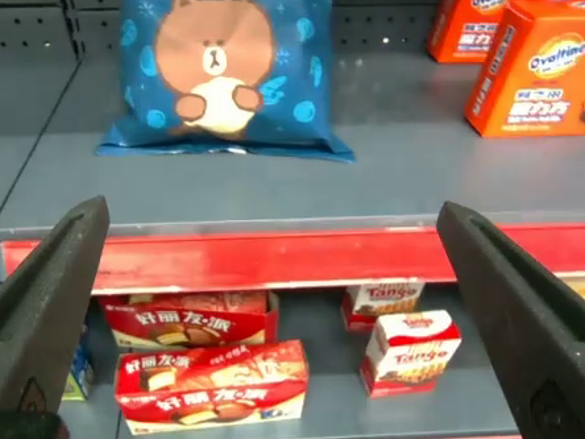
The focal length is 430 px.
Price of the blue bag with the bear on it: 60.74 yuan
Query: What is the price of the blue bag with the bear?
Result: 60.74 yuan
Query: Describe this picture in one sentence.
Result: A two-jawed gripper is in front of store-style shelves holding a blue bag with a cartoon bear, orange Ovaltine packages, and red and white snack boxes.
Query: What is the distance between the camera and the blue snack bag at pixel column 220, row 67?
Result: Its depth is about 12.1 inches.
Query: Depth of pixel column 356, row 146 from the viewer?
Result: Its depth is about 14.7 inches.
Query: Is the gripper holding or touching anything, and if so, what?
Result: The gripper's jaws are open and it isn't holding anything.
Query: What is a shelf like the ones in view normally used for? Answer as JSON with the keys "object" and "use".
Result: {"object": "shelf", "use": "storing and displaying goods"}
